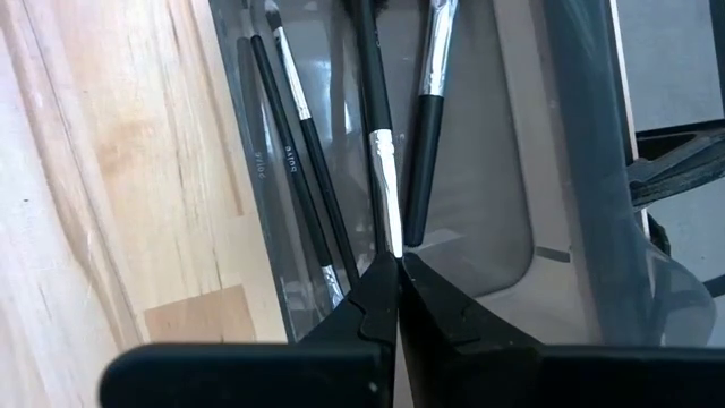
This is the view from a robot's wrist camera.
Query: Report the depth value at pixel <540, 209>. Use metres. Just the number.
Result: 0.194
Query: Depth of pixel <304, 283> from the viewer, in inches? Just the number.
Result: 6.9
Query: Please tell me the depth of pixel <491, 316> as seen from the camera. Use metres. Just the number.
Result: 0.067
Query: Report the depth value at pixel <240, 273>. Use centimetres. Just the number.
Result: 16.9
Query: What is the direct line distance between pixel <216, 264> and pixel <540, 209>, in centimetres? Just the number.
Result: 16.5
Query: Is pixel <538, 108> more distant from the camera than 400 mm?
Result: no
